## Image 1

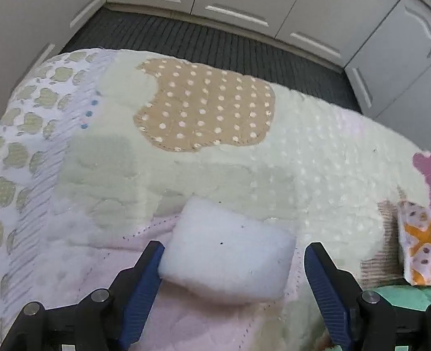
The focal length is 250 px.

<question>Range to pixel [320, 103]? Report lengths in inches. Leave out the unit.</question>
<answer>9.0</answer>
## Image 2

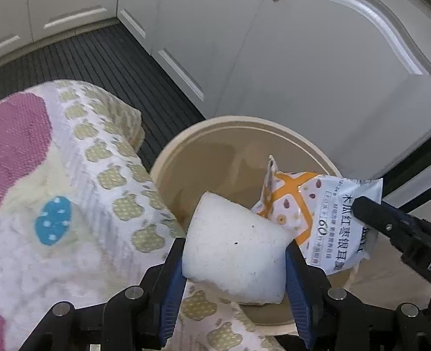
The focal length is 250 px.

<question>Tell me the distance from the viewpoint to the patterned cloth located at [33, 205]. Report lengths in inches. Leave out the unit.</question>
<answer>5.8</answer>
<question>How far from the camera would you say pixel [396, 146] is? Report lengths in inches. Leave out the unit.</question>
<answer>14.9</answer>
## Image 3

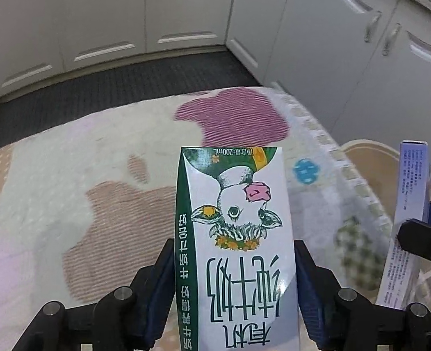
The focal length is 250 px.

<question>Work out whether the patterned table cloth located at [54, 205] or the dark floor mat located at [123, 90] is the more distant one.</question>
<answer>dark floor mat</answer>
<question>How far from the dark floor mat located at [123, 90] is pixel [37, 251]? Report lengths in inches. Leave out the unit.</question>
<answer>42.8</answer>
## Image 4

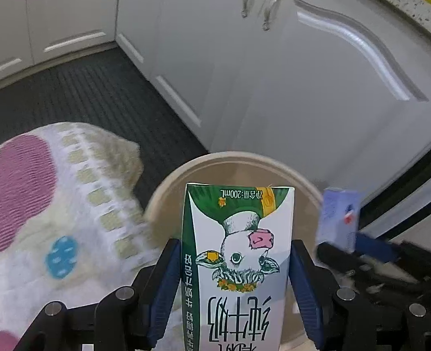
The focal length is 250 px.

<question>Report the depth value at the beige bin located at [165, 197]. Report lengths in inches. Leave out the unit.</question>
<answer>11.9</answer>
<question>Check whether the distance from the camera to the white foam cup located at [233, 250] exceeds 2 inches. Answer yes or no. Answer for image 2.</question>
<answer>Yes</answer>
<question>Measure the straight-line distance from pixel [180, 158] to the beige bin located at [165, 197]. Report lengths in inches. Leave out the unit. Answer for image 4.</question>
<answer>23.3</answer>
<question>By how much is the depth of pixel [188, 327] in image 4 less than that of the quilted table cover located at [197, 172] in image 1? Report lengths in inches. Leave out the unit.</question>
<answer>2.6</answer>
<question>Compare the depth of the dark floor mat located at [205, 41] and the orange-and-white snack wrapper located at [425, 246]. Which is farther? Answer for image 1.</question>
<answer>dark floor mat</answer>
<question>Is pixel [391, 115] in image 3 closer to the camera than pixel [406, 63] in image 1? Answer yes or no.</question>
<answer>Yes</answer>
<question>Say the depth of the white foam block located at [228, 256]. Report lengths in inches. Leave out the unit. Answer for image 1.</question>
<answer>4.2</answer>
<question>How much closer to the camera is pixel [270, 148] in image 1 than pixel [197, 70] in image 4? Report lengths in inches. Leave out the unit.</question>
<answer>21.8</answer>
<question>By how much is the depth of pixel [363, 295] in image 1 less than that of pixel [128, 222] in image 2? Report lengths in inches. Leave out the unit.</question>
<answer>3.6</answer>
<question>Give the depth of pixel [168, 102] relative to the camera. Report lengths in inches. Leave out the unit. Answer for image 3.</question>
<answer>11.7</answer>
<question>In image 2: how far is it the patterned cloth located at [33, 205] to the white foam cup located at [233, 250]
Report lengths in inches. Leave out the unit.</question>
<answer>5.8</answer>
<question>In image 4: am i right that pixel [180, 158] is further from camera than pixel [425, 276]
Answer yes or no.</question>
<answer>Yes</answer>
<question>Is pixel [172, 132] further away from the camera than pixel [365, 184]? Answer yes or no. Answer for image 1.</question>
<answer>No</answer>
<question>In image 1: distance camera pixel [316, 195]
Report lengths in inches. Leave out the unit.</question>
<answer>6.9</answer>
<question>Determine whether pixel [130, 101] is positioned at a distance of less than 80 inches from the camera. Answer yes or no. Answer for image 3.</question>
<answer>Yes</answer>
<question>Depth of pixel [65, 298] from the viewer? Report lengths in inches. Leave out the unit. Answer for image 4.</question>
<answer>5.9</answer>
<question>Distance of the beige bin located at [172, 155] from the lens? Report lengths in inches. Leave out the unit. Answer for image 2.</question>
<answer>11.0</answer>
